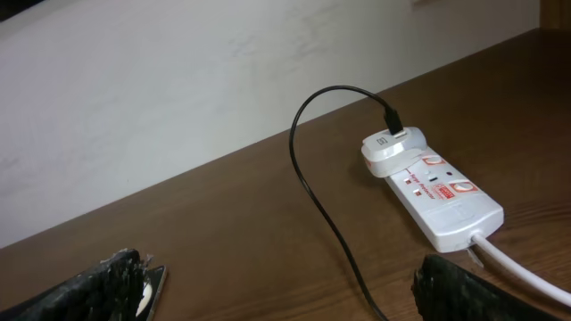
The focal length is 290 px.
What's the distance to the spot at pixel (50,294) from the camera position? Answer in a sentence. The z-distance from the camera to the spot at pixel (50,294) is 63 millimeters.
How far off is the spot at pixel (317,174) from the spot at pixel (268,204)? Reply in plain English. Straight-line distance, the spot at pixel (268,204) to the spot at pixel (317,174): 87 millimeters.
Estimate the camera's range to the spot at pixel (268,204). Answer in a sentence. From where the picture was taken, the spot at pixel (268,204) is about 426 millimeters away.
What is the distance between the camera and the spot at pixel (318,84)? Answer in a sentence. As far as I can tell, the spot at pixel (318,84) is 595 millimeters from the camera.
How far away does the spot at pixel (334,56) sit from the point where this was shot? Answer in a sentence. From the viewpoint of this photo, the spot at pixel (334,56) is 572 millimeters away.
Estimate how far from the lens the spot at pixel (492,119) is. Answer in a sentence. The scene depth at the spot at pixel (492,119) is 393 millimeters.
